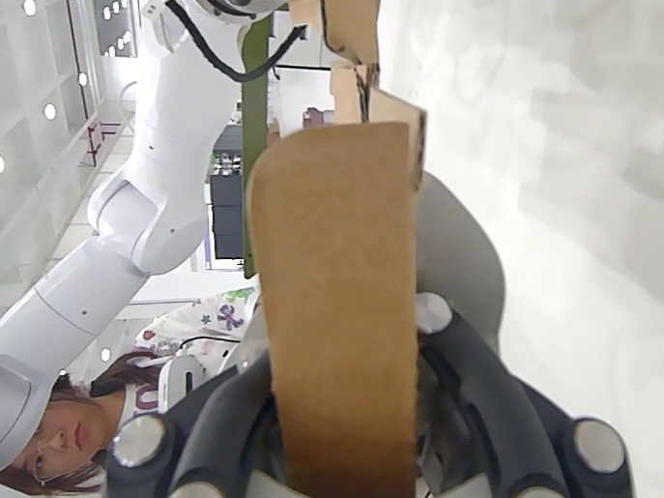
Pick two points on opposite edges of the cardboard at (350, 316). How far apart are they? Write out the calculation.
Physical size: about 2.4 cm
Edge pixels: (267, 320), (414, 313)
Size in pixels = sqrt((414 - 267)^2 + (320 - 313)^2) = 147 px
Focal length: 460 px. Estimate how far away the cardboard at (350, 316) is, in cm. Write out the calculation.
Distance from the camera = focal length * physical size / size in pixels = 460 * 2.4 / 147 = 7.5 cm
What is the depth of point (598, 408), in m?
0.238
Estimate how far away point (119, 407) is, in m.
0.842
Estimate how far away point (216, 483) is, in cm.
5.9
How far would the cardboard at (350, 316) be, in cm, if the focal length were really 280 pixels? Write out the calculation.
Distance from the camera = focal length * physical size / size in pixels = 280 * 2.4 / 147 = 4.6 cm
